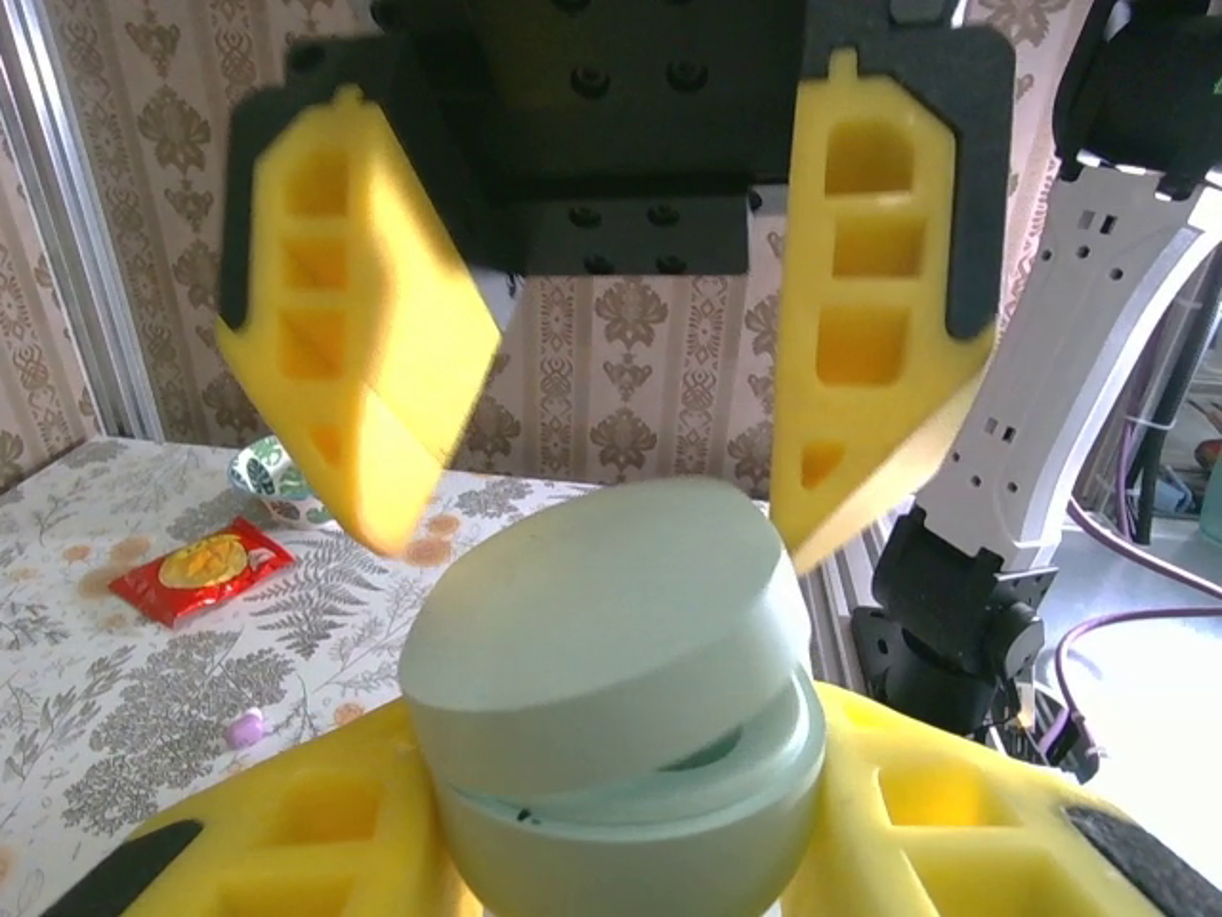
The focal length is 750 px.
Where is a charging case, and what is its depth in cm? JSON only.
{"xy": [608, 688], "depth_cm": 5.7}
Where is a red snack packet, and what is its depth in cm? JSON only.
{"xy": [210, 572], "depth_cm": 55.6}
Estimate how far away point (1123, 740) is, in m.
0.485
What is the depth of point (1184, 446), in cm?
80.5
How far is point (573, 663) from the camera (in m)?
0.062
